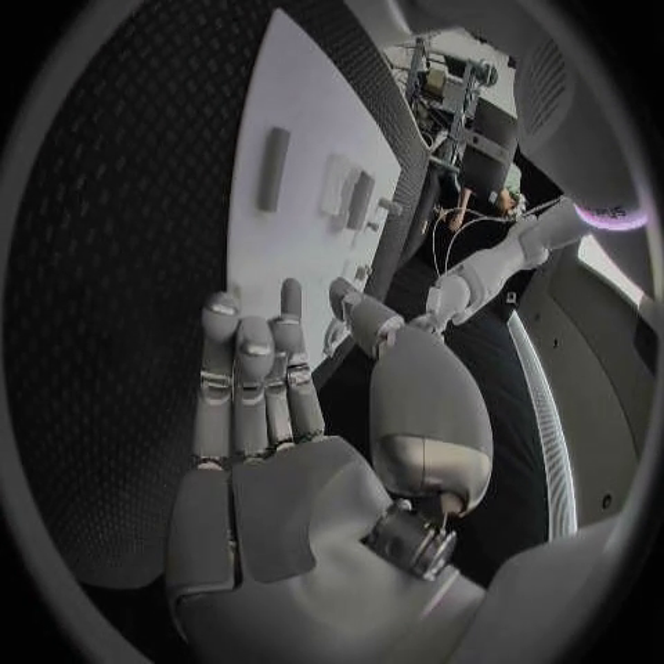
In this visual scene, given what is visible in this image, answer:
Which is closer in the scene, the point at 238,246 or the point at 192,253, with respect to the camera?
the point at 192,253

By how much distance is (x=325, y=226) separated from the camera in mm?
213

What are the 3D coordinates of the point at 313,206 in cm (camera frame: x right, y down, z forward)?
(-1.4, -10.5, 18.0)

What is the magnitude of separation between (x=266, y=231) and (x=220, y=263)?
4.5 centimetres

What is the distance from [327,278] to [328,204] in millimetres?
99

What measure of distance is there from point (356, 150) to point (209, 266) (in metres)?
0.201

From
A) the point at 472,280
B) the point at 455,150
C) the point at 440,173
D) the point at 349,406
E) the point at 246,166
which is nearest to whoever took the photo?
the point at 246,166

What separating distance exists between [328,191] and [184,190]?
0.145 metres

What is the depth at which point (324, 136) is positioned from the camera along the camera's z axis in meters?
0.143

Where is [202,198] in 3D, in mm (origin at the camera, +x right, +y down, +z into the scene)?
(-81, -69, 94)

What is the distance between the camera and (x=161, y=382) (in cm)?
11.4

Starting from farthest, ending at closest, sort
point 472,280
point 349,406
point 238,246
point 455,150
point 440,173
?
1. point 440,173
2. point 455,150
3. point 349,406
4. point 472,280
5. point 238,246

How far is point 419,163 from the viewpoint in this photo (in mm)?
446

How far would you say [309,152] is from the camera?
0.141 m

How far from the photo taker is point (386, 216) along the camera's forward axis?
386 millimetres

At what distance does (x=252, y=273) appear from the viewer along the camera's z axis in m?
0.154

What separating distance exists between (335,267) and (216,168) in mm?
209

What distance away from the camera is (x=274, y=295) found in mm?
188

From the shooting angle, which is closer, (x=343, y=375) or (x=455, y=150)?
(x=343, y=375)

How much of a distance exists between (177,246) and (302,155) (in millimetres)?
118

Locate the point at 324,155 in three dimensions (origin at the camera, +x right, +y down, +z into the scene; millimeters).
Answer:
(-2, -142, 157)

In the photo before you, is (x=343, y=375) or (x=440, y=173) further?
(x=440, y=173)

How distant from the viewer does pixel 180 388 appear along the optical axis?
0.438ft
